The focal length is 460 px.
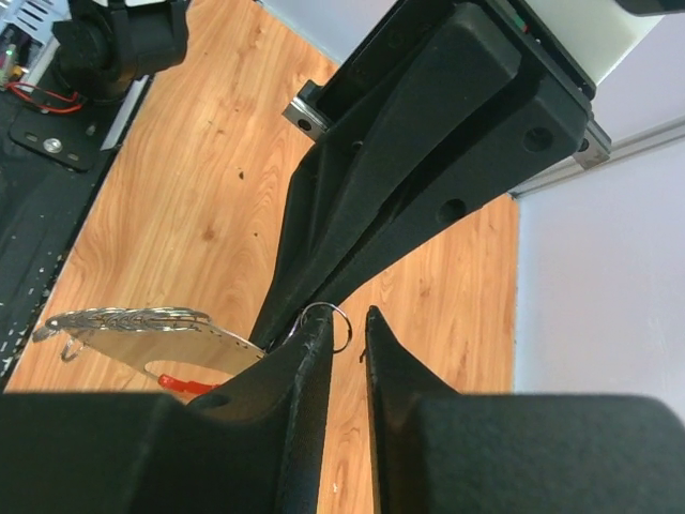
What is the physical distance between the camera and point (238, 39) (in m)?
0.609

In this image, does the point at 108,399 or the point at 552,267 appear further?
the point at 552,267

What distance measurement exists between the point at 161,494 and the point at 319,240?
112 millimetres

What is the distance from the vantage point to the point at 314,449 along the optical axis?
0.112 meters

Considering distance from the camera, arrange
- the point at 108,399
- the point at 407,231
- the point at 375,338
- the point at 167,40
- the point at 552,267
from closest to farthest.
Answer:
the point at 108,399 < the point at 375,338 < the point at 407,231 < the point at 167,40 < the point at 552,267

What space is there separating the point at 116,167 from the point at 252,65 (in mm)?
237

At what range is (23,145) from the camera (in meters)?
0.429

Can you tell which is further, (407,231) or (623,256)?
(623,256)

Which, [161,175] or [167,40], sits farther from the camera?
[161,175]

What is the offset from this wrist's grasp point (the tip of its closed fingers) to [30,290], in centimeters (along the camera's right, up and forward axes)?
(-27.3, -1.1, 26.3)

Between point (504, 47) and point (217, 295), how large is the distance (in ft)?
1.477

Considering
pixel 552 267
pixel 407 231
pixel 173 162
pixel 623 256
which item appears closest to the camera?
pixel 407 231

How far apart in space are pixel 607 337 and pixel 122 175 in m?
0.740

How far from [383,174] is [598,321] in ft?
2.495

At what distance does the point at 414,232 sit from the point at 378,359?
0.193 ft

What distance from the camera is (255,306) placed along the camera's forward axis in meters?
0.539

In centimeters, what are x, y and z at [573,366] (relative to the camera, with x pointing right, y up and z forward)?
(39.1, -18.6, 75.9)

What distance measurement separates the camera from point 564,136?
0.395ft

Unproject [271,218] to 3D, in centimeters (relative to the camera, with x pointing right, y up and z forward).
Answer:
(-8.7, 4.7, 57.9)

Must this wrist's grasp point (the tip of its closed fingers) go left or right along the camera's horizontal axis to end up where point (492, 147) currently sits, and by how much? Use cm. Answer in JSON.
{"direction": "right", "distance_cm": 4.0}

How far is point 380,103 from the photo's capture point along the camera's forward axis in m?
0.145

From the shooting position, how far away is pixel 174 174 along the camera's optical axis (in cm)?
51.5

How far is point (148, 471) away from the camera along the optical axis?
1.42 inches

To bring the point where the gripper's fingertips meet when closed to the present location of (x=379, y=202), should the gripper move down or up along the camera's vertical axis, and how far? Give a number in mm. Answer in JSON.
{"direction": "up", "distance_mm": 35}

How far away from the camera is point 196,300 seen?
501mm

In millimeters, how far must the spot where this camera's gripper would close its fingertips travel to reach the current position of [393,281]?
540

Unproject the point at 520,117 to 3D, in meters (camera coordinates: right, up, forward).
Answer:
(0.047, 0.037, 0.119)
